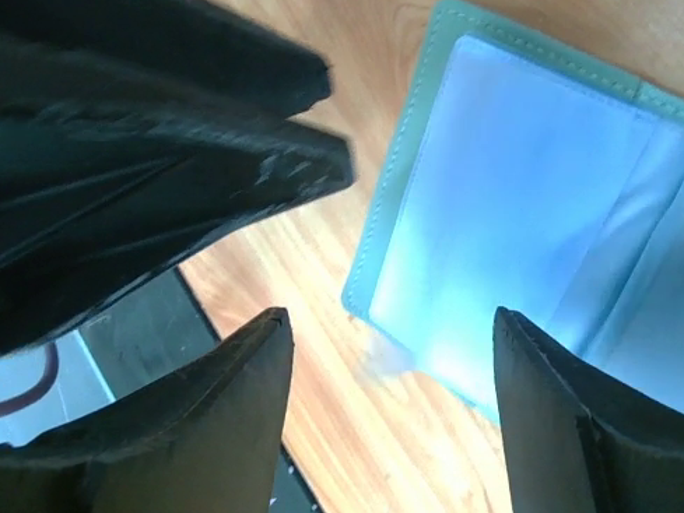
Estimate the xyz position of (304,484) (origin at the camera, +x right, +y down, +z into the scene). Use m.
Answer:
(-0.016, 0.100, 0.266)

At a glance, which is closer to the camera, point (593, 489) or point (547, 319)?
point (593, 489)

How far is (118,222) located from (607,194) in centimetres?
10.6

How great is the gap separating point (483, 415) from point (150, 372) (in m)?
0.199

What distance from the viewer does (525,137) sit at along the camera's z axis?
0.146 meters

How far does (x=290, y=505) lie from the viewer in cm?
27.4

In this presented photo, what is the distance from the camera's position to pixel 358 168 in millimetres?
195

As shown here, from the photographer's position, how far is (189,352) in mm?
297

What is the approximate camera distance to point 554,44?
14.0cm

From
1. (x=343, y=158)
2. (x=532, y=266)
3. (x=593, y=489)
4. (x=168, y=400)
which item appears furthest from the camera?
(x=532, y=266)

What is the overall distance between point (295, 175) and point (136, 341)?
23.5 cm

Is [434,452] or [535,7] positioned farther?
[434,452]

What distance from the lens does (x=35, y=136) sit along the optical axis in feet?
0.317

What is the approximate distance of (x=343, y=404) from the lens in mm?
234

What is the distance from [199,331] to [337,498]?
99 millimetres

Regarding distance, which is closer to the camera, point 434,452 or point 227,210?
point 227,210

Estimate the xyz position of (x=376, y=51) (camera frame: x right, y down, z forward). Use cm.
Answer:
(1.1, -6.1, 17.8)

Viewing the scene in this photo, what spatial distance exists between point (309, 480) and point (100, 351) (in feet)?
0.531

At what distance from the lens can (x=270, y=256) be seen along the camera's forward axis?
23.9cm

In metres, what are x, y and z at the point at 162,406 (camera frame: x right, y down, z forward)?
(-0.025, 0.021, 0.087)

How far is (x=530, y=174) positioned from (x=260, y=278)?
5.18 inches

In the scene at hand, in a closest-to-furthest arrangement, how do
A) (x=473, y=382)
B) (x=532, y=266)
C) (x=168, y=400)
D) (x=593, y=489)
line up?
1. (x=593, y=489)
2. (x=168, y=400)
3. (x=532, y=266)
4. (x=473, y=382)

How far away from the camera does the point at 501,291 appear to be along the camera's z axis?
0.524ft
